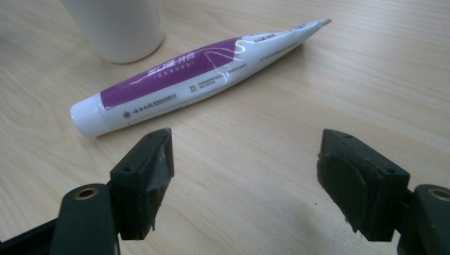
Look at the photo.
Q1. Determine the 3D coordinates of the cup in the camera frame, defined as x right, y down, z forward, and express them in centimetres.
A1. (-8.7, -8.3, 19.1)

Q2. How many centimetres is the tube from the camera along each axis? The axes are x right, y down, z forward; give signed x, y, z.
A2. (-2.0, -4.0, 16.8)

